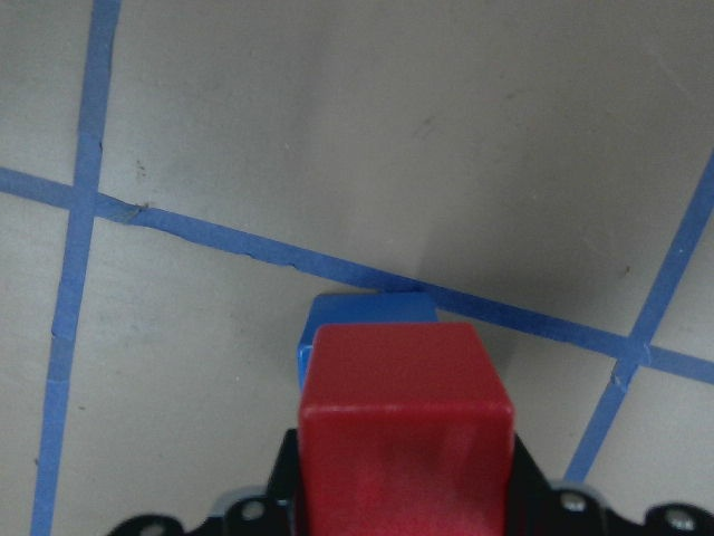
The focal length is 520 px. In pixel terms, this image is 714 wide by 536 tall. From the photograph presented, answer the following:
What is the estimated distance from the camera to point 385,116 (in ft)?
0.64

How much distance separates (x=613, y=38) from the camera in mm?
184

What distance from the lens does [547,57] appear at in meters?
0.19

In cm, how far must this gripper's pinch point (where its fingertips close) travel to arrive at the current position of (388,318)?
4.7

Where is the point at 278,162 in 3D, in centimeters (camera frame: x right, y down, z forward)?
(-3.1, -4.1, 19.9)

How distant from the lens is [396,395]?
127mm

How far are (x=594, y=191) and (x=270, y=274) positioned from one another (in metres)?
0.13

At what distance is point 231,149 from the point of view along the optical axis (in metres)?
0.20

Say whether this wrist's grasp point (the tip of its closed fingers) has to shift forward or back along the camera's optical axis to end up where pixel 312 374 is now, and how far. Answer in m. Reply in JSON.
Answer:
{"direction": "back", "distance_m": 0.025}

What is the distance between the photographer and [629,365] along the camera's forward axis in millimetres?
220

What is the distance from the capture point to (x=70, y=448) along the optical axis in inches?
9.34

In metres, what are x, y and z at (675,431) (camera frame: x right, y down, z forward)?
(0.141, 0.072, 0.229)

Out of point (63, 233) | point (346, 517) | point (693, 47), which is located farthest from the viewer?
point (63, 233)

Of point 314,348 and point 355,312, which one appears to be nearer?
point 314,348

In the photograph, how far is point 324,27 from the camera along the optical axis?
0.18 m

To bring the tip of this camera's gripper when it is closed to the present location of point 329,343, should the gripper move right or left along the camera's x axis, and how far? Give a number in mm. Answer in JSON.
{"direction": "left", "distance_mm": 21}

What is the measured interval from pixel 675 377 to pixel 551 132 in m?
0.12

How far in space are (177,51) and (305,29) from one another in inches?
1.86

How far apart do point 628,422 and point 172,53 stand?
241mm

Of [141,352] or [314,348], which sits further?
[141,352]

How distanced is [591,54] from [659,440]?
0.551 ft

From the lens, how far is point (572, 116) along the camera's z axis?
192mm

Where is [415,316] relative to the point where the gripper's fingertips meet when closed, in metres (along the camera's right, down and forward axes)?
(0.008, -0.041, 0.026)

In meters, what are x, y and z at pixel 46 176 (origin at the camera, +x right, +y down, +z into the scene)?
(-0.122, -0.036, 0.202)

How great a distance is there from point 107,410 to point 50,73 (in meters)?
0.14

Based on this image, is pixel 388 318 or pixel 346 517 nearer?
pixel 346 517

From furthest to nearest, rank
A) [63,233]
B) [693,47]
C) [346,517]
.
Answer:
[63,233], [693,47], [346,517]
